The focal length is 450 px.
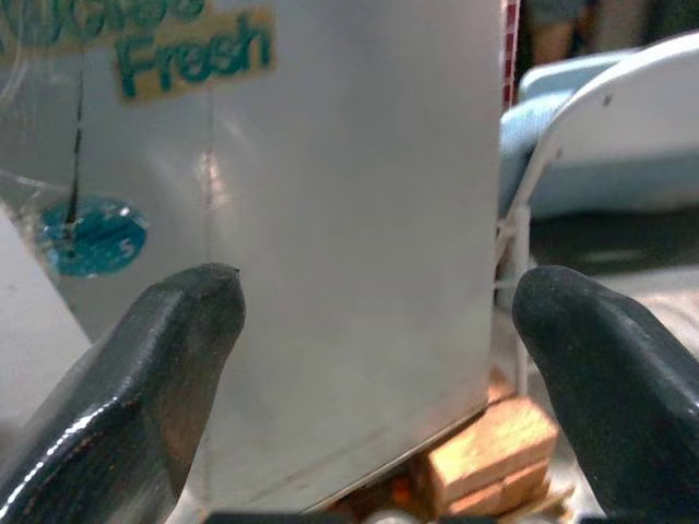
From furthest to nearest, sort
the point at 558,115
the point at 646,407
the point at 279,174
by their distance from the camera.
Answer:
the point at 558,115
the point at 279,174
the point at 646,407

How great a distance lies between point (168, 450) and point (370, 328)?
447 mm

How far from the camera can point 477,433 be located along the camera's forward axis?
2.309 ft

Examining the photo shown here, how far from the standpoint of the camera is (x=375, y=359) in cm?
53.8

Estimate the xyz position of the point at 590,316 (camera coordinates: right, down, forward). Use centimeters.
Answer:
(4.1, 0.9, 7.7)

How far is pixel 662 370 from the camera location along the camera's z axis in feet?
0.203

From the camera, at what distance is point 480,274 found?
56.1 centimetres

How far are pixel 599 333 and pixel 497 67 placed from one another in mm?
416

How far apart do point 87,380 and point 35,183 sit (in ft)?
0.990

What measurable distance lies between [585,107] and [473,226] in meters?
0.193

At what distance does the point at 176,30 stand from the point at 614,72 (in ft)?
1.524

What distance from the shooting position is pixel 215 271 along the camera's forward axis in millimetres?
93

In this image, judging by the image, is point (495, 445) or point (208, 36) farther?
point (495, 445)

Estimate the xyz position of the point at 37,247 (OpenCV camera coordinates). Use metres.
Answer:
(-0.223, -0.011, 0.315)

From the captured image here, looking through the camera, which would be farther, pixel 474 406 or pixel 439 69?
pixel 474 406

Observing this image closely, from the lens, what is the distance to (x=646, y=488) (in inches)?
2.44

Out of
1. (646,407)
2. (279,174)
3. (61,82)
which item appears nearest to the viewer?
(646,407)

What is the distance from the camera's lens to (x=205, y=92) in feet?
1.028

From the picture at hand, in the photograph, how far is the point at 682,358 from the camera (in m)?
0.063

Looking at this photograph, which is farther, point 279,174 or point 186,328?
point 279,174

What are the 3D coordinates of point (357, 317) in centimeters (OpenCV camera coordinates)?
(0.5, 6.0, 49.1)

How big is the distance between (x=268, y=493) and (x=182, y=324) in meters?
0.574

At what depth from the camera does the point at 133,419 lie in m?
0.058
